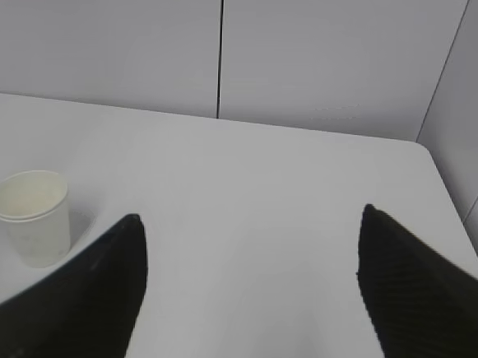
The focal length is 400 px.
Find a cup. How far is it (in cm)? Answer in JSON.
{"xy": [36, 217], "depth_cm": 40.3}
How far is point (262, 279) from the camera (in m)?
0.46
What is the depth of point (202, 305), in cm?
42.8
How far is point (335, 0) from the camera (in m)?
0.64
